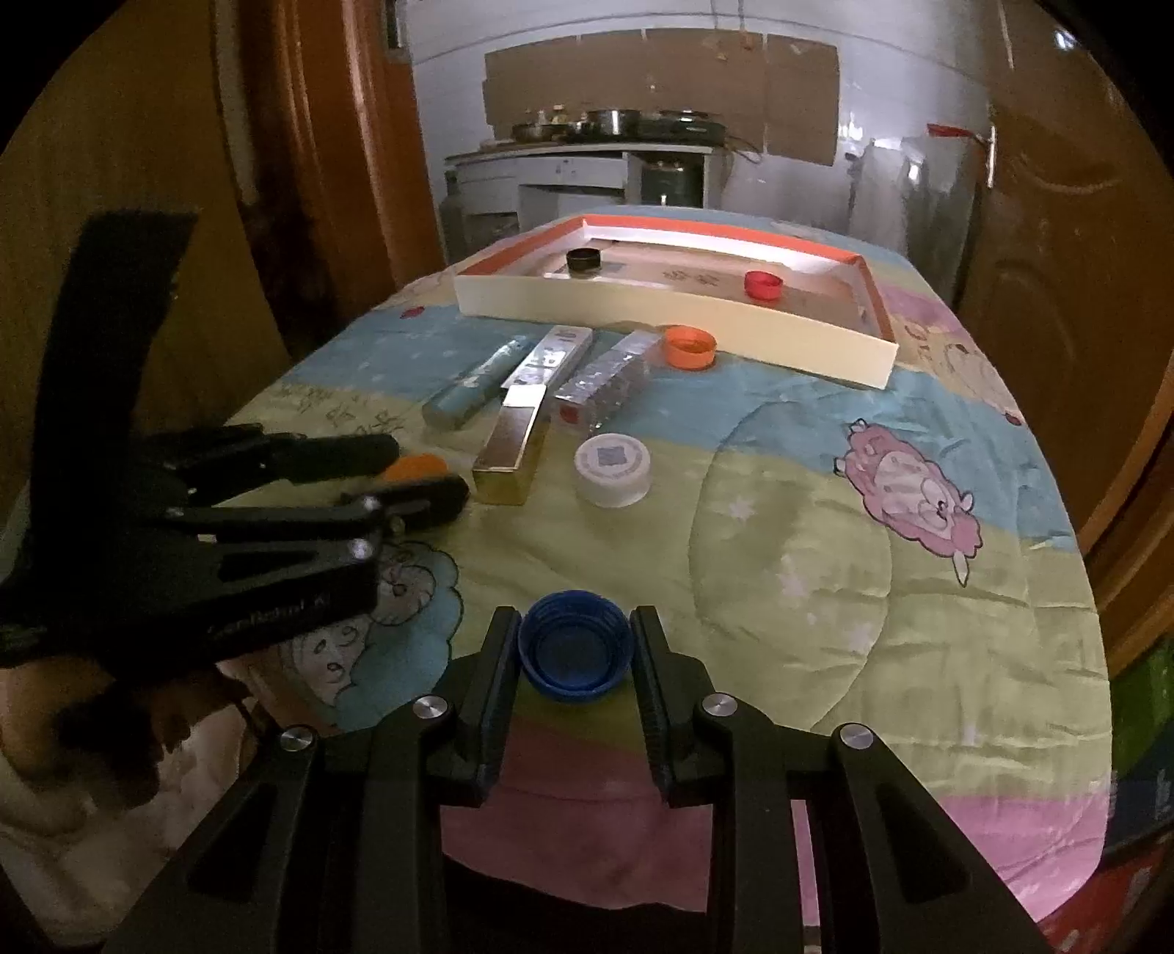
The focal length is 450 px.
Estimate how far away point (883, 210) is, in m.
0.96
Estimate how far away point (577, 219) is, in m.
0.42
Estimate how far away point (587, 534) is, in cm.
16.2
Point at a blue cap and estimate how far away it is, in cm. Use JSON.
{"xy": [577, 643], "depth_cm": 11.9}
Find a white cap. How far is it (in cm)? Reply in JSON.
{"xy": [613, 465], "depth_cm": 16.8}
